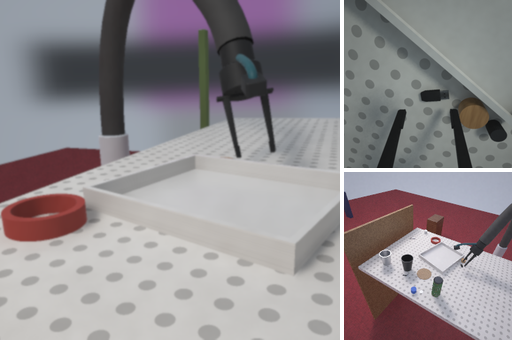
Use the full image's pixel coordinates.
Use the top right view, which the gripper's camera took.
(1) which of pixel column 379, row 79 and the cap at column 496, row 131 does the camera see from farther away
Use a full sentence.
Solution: Between pixel column 379, row 79 and the cap at column 496, row 131, the one lying at greater depth is pixel column 379, row 79.
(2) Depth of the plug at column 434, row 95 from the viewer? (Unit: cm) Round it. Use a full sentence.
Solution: In camera coordinates, the plug at column 434, row 95 has a depth of 15 centimeters.
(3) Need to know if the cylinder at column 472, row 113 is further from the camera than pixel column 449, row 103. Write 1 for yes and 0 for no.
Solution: 0
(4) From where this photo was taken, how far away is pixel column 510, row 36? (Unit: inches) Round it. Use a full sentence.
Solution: The z-distance from the camera to pixel column 510, row 36 is 4 inches.
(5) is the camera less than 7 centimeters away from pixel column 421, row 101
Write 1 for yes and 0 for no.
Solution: 0
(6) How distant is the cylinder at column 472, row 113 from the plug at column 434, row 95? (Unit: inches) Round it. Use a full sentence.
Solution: Measured in 3D, the distance from the plug at column 434, row 95 to the cylinder at column 472, row 113 is 2 inches.
